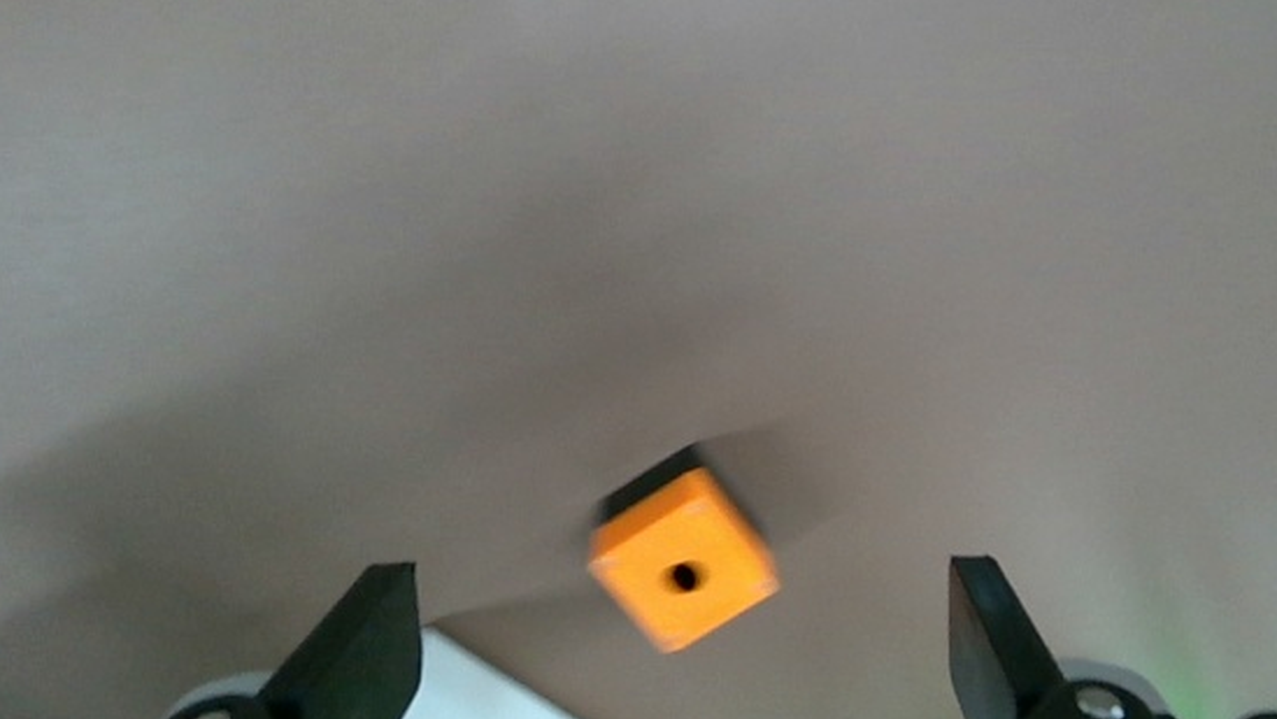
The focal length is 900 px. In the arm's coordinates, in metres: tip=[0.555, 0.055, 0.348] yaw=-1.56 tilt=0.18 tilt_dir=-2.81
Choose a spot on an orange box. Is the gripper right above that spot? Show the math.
Orange box: at (682, 559)
Spot straight below the gripper: (680, 179)
Error right in the picture ~ -0.005 m
Error up in the picture ~ -0.203 m
Picture right, in the arm's axes = (cos(yaw), sin(yaw)) = (cos(-1.56), sin(-1.56)) = (0.011, -1.000)
Picture up, in the arm's axes = (-sin(yaw), cos(yaw)) = (1.000, 0.011)
Move = error right * picture right + error up * picture up = -0.005 * (0.011, -1.000) + (-0.203) * (1.000, 0.011) = (-0.203, 0.003) m
Target = tip + move = (0.555, 0.055) + (-0.203, 0.003) = (0.352, 0.058) m
Length of the move = sqrt((-0.203)**2 + 0.003**2) = 0.203 m
Lined up (within 0.02 m)? 0.203 >= 0.02, so no
